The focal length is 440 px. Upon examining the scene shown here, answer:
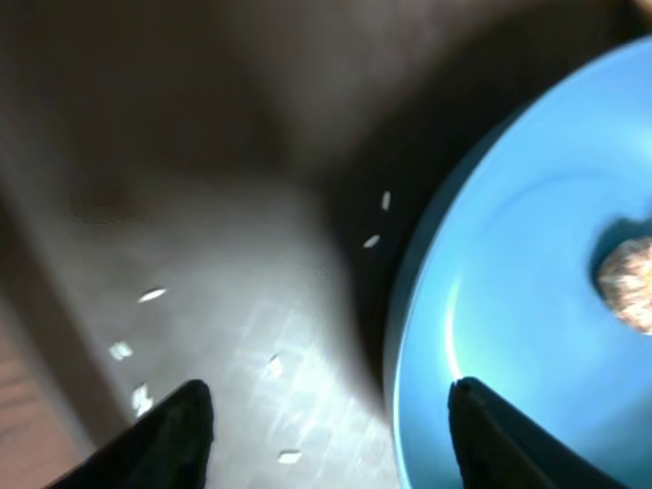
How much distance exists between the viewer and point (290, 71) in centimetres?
13.7

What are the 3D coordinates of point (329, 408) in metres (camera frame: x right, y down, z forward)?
(0.001, 0.062, 0.166)

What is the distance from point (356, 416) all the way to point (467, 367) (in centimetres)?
4.9

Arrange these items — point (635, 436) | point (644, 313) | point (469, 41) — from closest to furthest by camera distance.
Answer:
point (469, 41) → point (644, 313) → point (635, 436)

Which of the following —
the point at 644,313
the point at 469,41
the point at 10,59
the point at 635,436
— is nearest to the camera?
the point at 10,59

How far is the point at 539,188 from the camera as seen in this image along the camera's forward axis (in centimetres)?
16.7

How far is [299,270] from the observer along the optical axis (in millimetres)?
152

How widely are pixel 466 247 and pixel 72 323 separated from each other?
136 mm

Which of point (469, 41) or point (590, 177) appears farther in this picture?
point (590, 177)

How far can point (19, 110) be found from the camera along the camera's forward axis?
4.84 inches

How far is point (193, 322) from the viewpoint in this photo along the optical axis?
0.147m

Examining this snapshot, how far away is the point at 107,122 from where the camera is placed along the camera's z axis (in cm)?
12.9

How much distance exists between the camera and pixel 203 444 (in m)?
0.091

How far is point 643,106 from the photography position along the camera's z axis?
0.152 metres

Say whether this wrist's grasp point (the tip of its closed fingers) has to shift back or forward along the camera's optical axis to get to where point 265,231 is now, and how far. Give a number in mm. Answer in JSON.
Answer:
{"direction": "forward", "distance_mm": 51}

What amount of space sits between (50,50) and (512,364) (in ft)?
0.641

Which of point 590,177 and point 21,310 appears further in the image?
point 590,177

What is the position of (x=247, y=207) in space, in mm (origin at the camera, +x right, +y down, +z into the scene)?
(-25, -12, 143)

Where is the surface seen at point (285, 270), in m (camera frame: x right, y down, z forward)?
(-0.014, 0.009, 0.151)

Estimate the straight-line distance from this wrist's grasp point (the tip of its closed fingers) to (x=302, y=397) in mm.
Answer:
71

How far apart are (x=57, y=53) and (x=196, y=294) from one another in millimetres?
80

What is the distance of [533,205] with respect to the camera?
16.8cm

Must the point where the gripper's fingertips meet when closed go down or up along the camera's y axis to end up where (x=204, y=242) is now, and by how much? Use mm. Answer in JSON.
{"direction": "up", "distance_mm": 34}

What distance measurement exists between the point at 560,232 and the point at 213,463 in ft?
0.521

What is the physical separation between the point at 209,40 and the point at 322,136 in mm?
44

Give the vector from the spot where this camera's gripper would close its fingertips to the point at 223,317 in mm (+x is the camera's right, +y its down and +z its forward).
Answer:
(-35, -9, 54)

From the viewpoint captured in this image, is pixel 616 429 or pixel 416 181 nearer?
pixel 416 181
